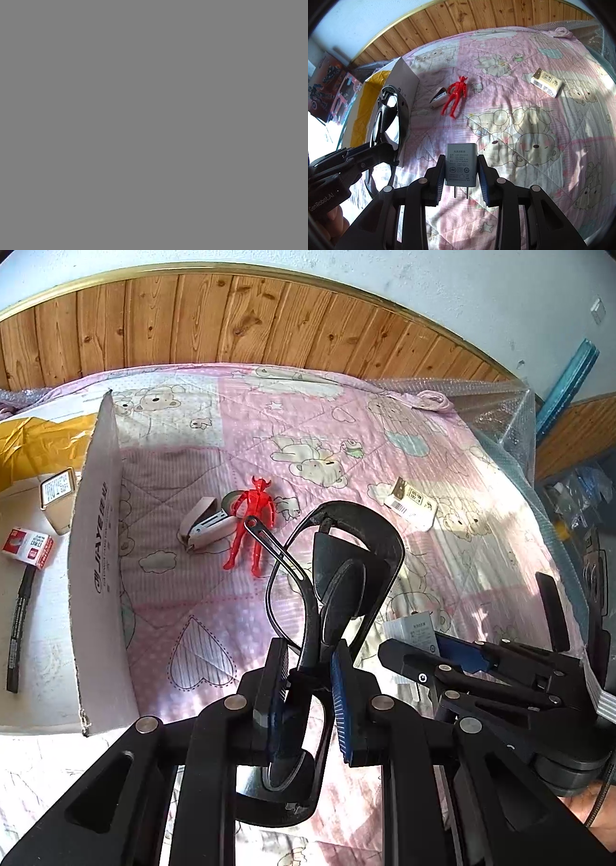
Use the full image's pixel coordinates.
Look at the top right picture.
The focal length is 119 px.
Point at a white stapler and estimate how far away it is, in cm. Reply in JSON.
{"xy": [439, 98], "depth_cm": 29.3}
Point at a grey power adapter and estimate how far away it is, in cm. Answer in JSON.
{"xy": [461, 165], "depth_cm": 10.6}
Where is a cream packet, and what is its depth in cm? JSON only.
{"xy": [546, 83], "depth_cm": 21.4}
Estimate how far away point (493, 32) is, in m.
0.387
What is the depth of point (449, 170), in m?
0.107
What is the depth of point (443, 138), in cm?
26.9
